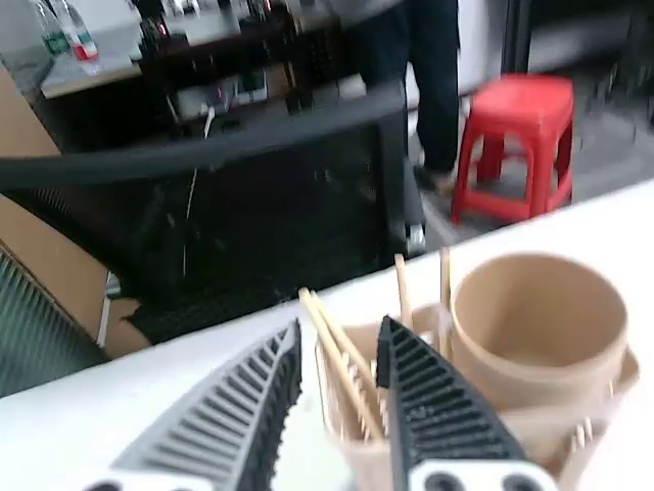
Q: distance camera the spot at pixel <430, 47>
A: Approx. 1401mm.
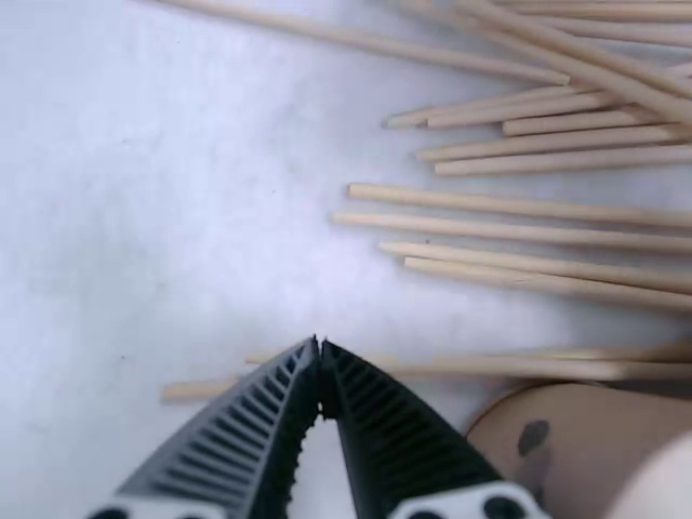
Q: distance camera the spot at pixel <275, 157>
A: Approx. 169mm.
